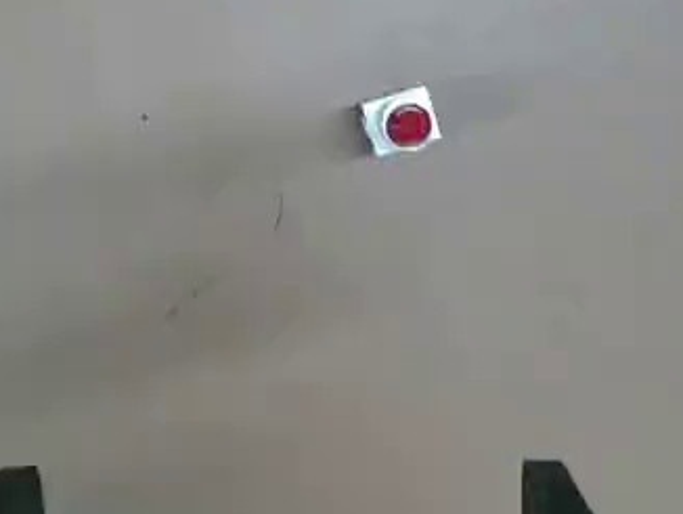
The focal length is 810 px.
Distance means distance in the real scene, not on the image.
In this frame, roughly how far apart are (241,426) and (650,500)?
10.91 inches

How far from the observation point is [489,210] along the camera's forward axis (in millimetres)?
505

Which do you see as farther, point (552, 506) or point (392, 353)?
point (392, 353)

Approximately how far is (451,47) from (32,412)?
34.7cm

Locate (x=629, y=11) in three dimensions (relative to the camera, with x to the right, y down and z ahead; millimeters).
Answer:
(174, -148, 479)

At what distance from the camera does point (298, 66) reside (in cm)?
47.7

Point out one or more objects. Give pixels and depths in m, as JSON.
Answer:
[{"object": "red button switch", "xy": [401, 122], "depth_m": 0.434}]

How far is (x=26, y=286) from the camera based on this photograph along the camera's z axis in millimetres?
503

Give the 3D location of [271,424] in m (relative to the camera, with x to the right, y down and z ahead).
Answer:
(-0.045, 0.107, 0.532)

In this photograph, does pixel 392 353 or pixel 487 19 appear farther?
pixel 392 353

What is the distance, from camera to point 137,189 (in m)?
0.491

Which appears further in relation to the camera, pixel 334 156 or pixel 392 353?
pixel 392 353

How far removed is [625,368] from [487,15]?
9.59 inches

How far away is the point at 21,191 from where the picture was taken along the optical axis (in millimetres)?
488

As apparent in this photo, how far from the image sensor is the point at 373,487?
54.6 cm

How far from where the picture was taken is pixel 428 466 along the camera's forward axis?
1.787 ft

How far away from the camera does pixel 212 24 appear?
0.469m

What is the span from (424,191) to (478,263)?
5.8 cm
